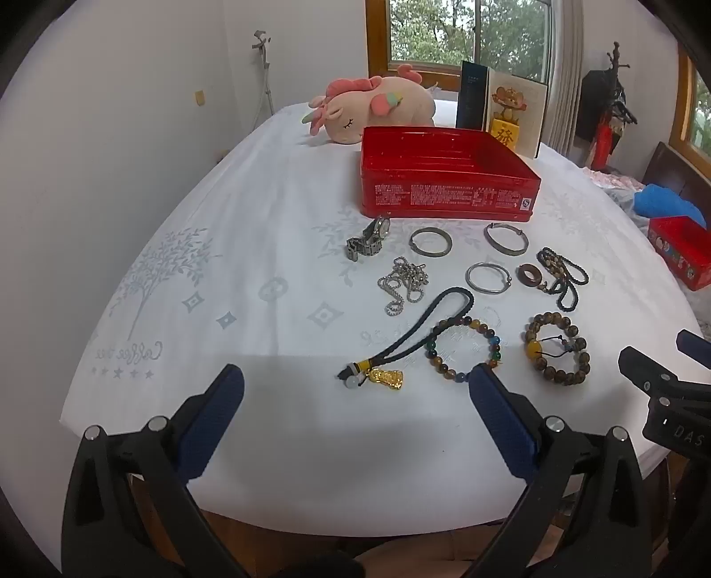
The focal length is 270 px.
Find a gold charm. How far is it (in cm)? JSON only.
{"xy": [387, 377], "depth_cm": 20.0}
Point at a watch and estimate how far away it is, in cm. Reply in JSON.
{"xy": [371, 238], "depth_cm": 30.4}
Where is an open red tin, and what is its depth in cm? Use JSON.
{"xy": [449, 178], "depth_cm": 29.6}
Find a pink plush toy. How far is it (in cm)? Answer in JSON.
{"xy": [373, 109], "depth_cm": 47.9}
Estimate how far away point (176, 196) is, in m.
1.100
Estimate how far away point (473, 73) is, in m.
0.403
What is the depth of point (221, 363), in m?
0.221
